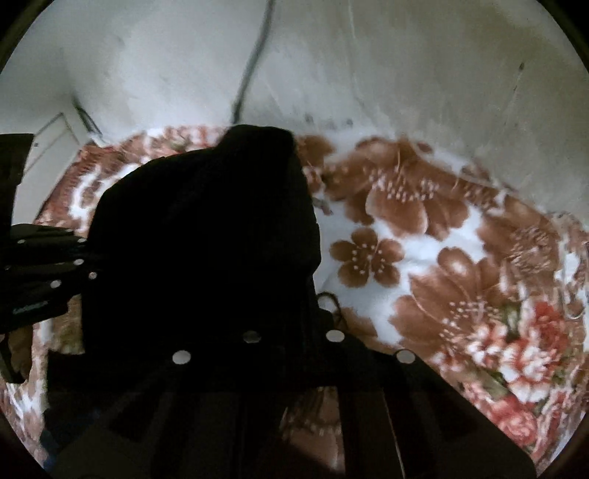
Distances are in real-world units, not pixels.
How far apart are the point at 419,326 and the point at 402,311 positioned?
27mm

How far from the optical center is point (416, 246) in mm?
245

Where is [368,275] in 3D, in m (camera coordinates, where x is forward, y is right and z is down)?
(0.239, 0.082, 0.042)

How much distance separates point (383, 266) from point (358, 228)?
0.058m

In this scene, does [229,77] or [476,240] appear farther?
[229,77]

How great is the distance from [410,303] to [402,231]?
0.293 ft

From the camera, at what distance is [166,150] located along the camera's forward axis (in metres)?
0.377

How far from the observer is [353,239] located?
0.265m

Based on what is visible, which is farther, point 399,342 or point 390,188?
point 390,188

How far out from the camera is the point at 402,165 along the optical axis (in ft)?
0.902

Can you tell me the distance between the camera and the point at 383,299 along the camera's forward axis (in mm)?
224

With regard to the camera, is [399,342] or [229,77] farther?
[229,77]

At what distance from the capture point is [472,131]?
22.6cm

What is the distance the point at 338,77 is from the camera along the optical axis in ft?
0.850

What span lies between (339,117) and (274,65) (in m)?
0.133

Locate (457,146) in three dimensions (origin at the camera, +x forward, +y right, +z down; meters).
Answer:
(0.256, 0.247, -0.139)

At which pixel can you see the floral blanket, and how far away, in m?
[423, 258], 0.236 m

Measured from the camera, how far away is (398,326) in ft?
0.684

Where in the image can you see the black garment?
(206, 228)
